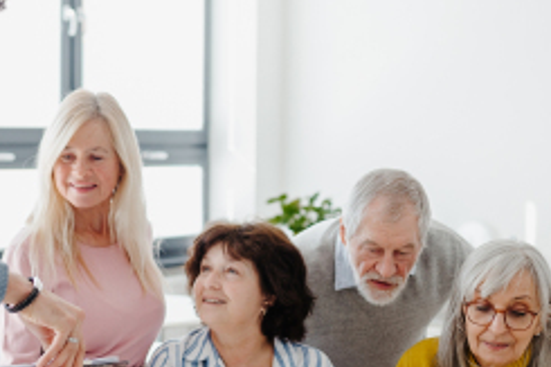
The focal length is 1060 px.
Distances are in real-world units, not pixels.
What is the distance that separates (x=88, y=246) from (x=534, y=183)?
398cm

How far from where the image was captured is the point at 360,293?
2.36 meters

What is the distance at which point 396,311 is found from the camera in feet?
7.90

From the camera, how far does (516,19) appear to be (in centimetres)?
583

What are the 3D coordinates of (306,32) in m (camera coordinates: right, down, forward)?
(0.19, -0.93, 6.60)

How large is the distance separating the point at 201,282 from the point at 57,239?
0.31 m

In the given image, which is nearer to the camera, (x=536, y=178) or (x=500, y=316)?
(x=500, y=316)

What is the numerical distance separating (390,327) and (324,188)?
4104mm

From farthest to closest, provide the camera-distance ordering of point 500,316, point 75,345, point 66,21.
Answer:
point 66,21, point 500,316, point 75,345

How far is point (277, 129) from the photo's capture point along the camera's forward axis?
6.68 meters

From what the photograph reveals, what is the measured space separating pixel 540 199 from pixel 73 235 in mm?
3998

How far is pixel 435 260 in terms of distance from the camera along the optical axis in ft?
8.21

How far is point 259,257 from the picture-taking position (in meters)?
2.12

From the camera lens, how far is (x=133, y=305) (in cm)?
217

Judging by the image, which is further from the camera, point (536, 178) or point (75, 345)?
point (536, 178)

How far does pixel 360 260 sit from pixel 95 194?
58 centimetres

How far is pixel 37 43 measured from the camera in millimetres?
5590

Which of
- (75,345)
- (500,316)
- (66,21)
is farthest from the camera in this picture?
(66,21)

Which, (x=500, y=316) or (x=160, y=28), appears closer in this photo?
(x=500, y=316)

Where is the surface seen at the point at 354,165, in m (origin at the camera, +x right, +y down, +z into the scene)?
(0.46, -0.11, 6.38)

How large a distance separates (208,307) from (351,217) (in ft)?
1.39

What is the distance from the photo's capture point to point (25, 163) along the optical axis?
5.50 m

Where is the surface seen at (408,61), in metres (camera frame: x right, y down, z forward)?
(0.75, -0.69, 6.19)
